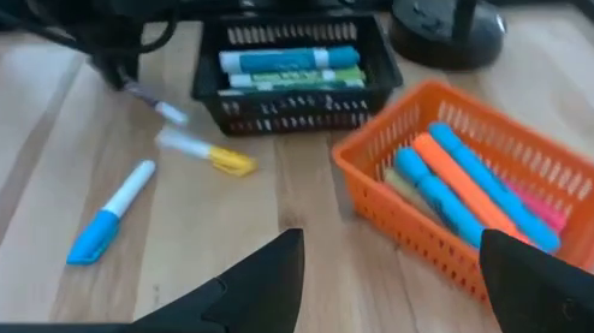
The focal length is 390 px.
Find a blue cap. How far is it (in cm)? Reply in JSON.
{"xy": [96, 237], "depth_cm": 24.4}
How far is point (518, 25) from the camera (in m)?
0.47
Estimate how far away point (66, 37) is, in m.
0.28
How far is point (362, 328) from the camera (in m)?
0.23
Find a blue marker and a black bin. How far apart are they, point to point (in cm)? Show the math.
Blue marker: pixel (529, 223), depth ≈ 23.8 cm
Black bin: pixel (284, 111), depth ≈ 30.3 cm
Offset across the image ≈ 18.0 cm
Depth offset = 30.3 - 23.8 = 6.5 cm
Total distance = √(offset across the image² + depth offset²) = √(18.0² + 6.5²) = 19.1 cm
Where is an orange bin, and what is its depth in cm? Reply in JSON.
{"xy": [575, 185], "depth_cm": 25.4}
